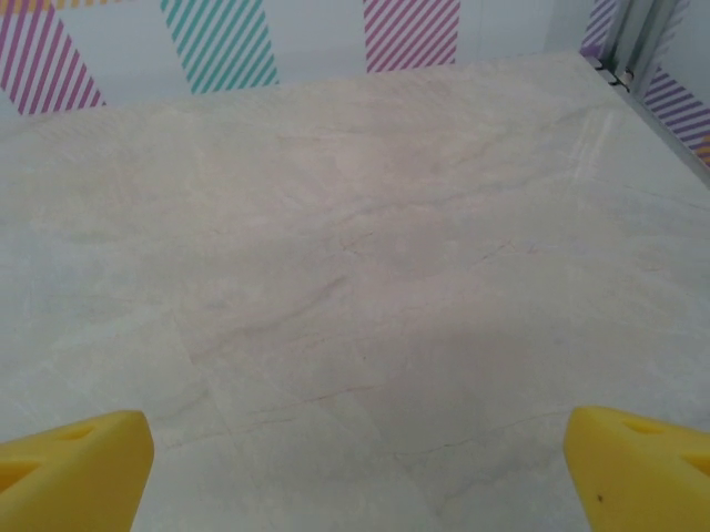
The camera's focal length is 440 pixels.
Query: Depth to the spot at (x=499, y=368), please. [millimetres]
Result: 212 millimetres
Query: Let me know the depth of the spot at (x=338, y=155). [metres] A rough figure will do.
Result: 0.33 metres
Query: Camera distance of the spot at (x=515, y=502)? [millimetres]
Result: 174 millimetres
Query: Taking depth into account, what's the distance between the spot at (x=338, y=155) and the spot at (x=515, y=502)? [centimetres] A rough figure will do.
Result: 25 centimetres
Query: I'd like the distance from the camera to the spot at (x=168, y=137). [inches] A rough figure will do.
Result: 15 inches
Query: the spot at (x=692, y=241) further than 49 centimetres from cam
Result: no
